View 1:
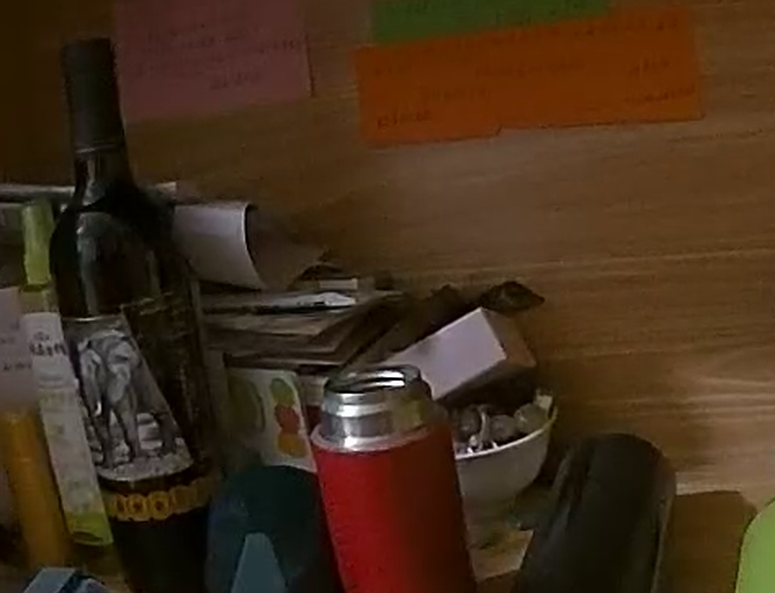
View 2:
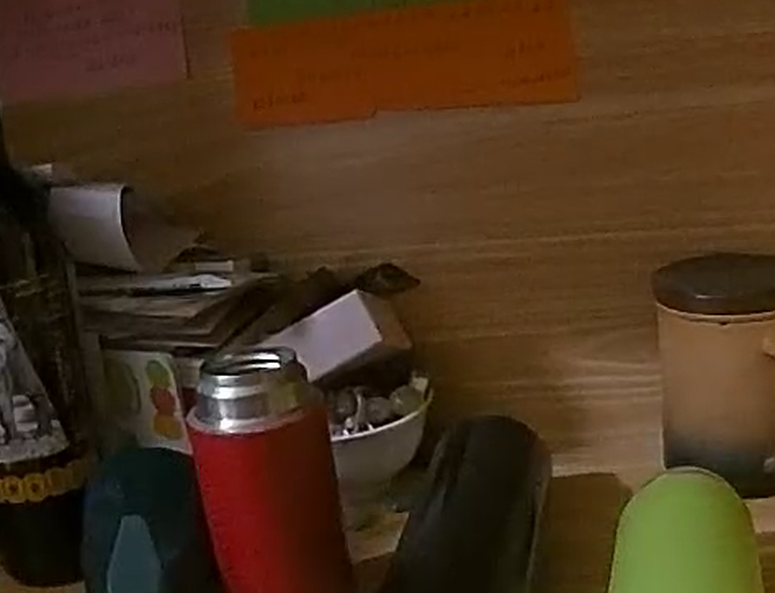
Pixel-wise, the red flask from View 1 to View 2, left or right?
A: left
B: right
A
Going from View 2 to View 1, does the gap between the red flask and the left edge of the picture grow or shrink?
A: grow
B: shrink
A
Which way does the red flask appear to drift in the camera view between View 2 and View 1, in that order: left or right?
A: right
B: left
A
